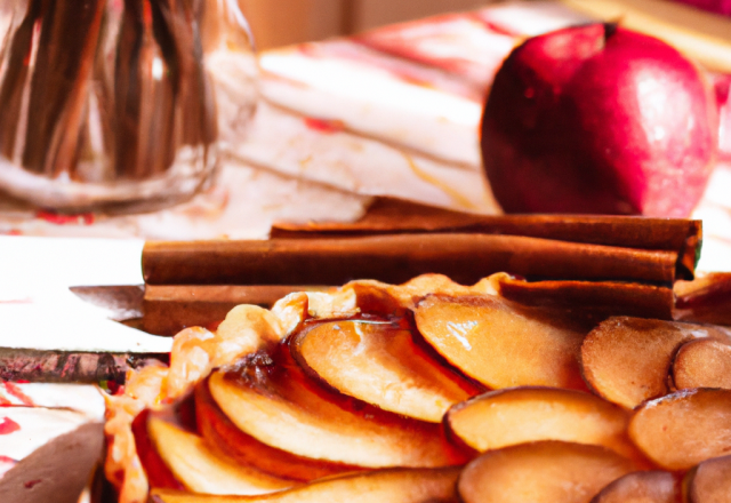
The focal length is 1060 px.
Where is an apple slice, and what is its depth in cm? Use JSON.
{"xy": [322, 420], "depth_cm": 22.6}
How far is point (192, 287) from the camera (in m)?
0.28
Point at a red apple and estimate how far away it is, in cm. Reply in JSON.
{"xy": [599, 125], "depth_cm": 31.7}
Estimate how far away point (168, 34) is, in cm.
33.4
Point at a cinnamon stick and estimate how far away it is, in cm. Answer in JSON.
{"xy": [394, 261], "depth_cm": 28.3}
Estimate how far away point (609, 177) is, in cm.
32.2
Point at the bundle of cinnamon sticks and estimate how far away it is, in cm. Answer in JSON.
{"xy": [422, 249], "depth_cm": 28.3}
